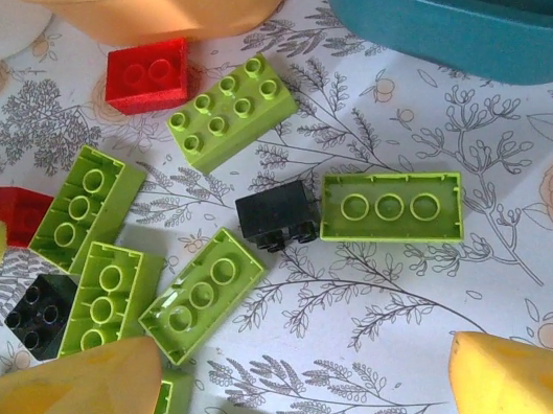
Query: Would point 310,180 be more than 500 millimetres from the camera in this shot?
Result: No
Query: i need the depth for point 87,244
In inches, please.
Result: Estimated at 8.5 inches.
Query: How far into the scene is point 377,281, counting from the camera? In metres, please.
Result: Maybe 0.193 metres.
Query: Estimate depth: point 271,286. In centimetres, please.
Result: 20.7 centimetres, roughly.
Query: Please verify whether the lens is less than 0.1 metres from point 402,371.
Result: No
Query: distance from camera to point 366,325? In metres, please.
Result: Maybe 0.191 metres.
